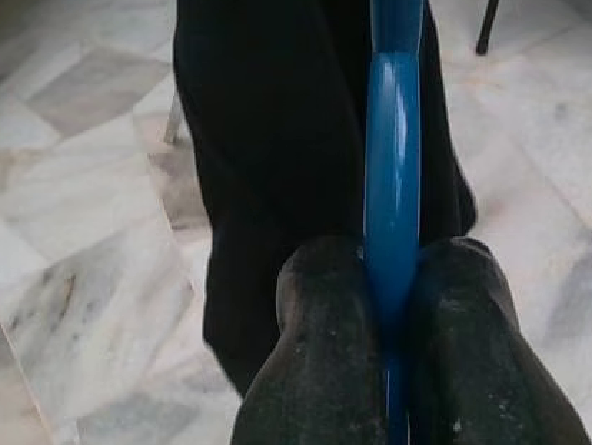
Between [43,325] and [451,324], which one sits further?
[43,325]

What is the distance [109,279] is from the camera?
103.4 cm

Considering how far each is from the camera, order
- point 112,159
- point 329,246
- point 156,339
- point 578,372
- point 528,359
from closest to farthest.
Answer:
point 528,359 < point 329,246 < point 578,372 < point 156,339 < point 112,159

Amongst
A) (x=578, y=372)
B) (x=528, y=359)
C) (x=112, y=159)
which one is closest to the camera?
(x=528, y=359)

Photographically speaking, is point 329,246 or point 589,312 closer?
point 329,246

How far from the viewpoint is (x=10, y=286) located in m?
1.070

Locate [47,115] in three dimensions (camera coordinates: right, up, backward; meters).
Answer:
(-0.545, 0.235, -1.323)

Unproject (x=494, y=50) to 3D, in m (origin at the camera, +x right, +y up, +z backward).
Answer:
(0.407, 0.351, -1.165)

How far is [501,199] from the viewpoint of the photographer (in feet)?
3.154

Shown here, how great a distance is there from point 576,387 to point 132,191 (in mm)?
852

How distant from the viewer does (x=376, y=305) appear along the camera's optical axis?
8.3 cm

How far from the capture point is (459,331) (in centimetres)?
6.7

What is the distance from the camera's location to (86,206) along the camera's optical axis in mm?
1143

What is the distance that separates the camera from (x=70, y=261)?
1077 millimetres

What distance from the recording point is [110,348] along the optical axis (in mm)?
956

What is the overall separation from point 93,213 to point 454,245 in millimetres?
1120

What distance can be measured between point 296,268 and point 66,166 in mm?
1233

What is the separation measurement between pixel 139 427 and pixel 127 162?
543mm

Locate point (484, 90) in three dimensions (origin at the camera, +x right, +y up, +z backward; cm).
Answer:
(36.7, 25.5, -110.6)

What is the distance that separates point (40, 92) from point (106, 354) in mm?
717

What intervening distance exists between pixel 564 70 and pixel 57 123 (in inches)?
41.84

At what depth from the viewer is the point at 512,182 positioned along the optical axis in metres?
0.975
